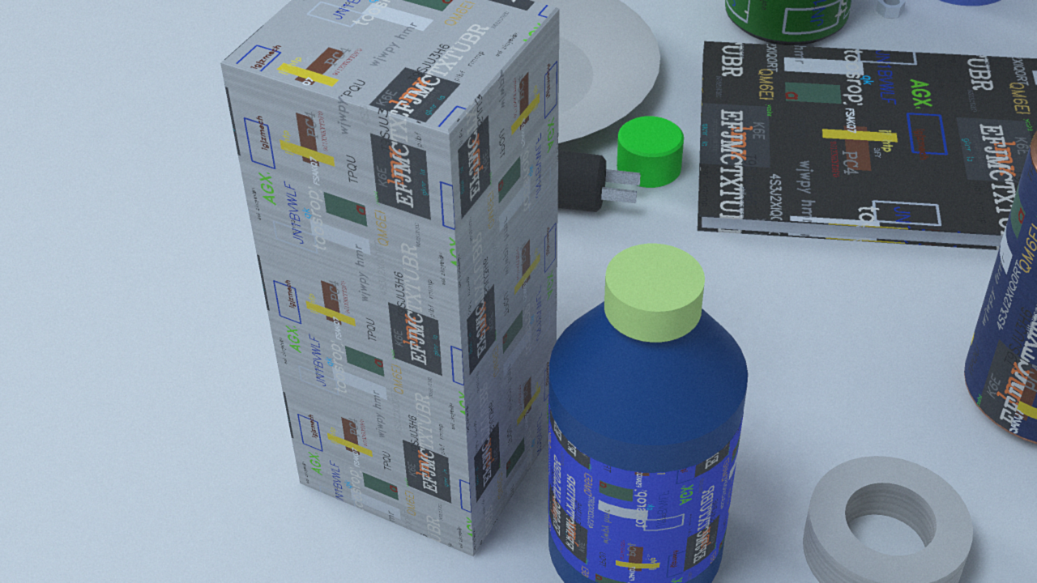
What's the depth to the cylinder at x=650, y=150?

65.8 cm.

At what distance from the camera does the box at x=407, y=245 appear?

42.5 cm.

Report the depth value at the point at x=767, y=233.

64.5 cm.

